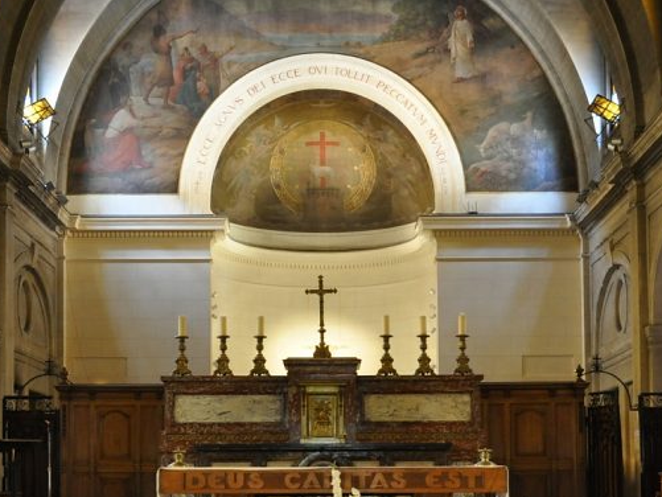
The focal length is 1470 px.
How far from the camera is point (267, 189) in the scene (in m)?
28.8

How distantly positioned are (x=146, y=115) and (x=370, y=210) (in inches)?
186

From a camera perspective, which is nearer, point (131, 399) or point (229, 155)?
point (131, 399)

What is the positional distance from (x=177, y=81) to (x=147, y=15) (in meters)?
1.34

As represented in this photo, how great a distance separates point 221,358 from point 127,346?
6116 mm

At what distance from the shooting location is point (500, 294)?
27.4 m

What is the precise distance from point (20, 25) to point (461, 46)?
352 inches

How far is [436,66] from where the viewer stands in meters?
27.9

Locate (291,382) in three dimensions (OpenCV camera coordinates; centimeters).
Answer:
(-56, 188, 2069)

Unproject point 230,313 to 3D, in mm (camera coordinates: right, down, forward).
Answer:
(-1905, 1241, 27974)

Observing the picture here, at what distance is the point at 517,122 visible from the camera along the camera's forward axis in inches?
1094

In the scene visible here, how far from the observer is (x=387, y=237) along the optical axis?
28590 millimetres

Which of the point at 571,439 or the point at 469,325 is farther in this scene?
the point at 469,325

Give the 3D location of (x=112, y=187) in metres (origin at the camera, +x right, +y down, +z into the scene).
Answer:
(-4.09, -1.15, 27.71)

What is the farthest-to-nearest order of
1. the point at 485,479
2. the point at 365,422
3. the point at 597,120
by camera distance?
the point at 597,120
the point at 365,422
the point at 485,479

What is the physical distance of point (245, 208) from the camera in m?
28.7

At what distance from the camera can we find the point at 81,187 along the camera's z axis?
2765 centimetres

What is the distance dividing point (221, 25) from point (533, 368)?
28.5 ft

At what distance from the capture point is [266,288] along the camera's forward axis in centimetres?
2857

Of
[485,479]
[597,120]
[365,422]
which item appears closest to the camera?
[485,479]

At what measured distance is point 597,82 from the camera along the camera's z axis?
26042mm

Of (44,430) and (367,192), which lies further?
(367,192)

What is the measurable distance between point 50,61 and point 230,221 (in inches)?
186
